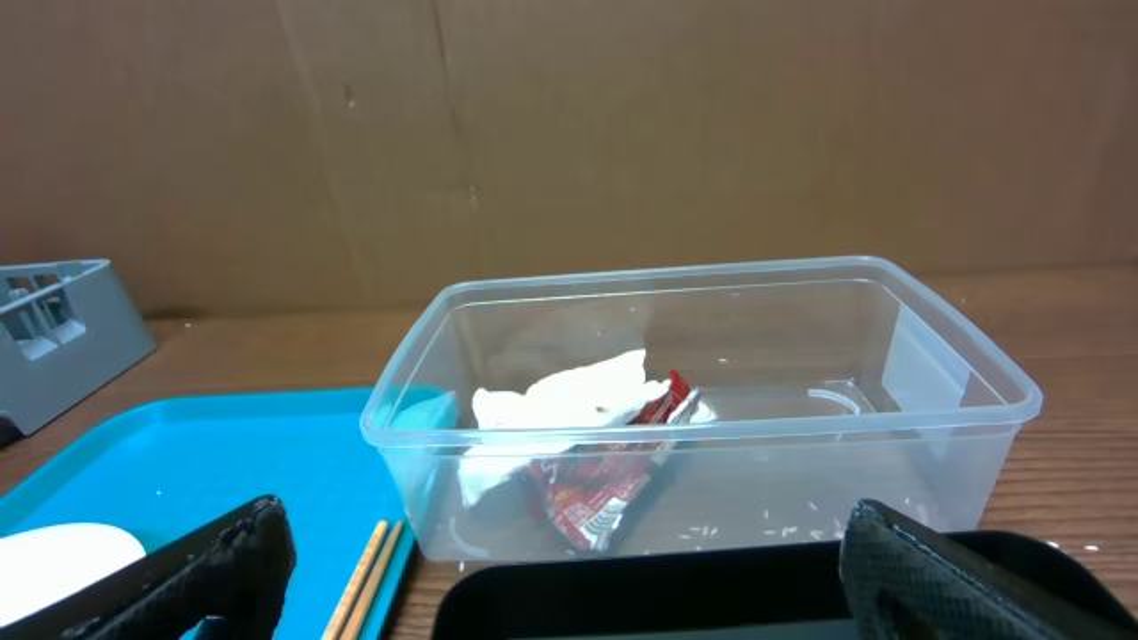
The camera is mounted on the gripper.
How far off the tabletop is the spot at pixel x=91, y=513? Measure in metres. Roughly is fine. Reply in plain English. The spot at pixel x=91, y=513 is 0.00m above the tabletop.
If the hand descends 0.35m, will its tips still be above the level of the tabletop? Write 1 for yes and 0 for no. 0.
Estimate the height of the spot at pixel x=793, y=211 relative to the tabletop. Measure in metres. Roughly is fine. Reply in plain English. Relative to the tabletop, the height of the spot at pixel x=793, y=211 is 0.08m.
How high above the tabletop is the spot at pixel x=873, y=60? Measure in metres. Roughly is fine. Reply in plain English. Measured up from the tabletop, the spot at pixel x=873, y=60 is at 0.21m.
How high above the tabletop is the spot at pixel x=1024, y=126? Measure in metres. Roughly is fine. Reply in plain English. The spot at pixel x=1024, y=126 is 0.14m above the tabletop.
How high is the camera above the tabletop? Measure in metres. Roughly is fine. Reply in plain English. The camera is 0.26m above the tabletop.
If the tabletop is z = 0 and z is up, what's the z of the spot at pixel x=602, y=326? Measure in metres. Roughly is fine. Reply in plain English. Relative to the tabletop, the height of the spot at pixel x=602, y=326 is 0.06m.
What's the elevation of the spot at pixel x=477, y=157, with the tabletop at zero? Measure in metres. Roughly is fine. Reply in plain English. The spot at pixel x=477, y=157 is 0.16m above the tabletop.
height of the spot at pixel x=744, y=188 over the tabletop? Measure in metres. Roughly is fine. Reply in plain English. Relative to the tabletop, the height of the spot at pixel x=744, y=188 is 0.11m.
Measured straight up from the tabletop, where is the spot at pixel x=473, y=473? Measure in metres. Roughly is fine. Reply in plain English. Relative to the tabletop, the height of the spot at pixel x=473, y=473 is 0.07m.
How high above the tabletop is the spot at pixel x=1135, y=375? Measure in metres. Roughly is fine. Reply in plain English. The spot at pixel x=1135, y=375 is 0.00m above the tabletop.
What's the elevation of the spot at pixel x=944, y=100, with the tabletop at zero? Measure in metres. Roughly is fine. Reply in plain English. Measured up from the tabletop, the spot at pixel x=944, y=100 is at 0.17m.
